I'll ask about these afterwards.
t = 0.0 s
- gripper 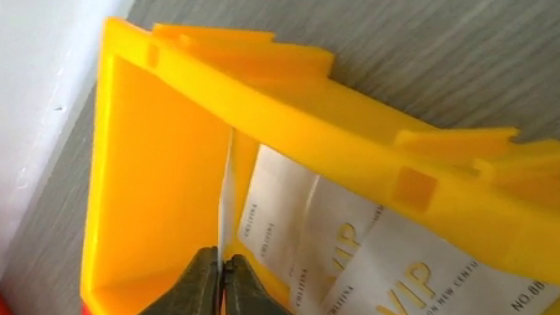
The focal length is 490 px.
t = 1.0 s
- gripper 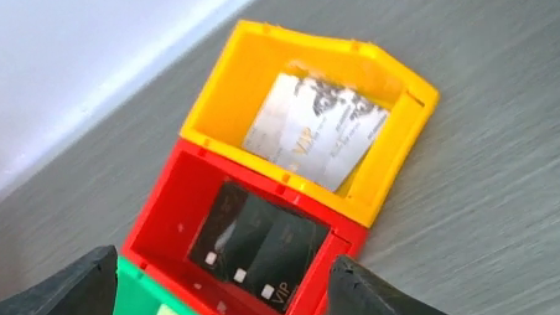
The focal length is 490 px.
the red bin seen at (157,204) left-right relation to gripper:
Left.
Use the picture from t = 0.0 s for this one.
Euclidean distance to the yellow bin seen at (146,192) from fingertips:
0.056m.
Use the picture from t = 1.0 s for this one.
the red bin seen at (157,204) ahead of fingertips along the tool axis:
0.200m.
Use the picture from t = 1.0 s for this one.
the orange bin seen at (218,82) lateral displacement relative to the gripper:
0.007m to the left.
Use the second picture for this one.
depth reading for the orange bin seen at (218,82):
0.435m.
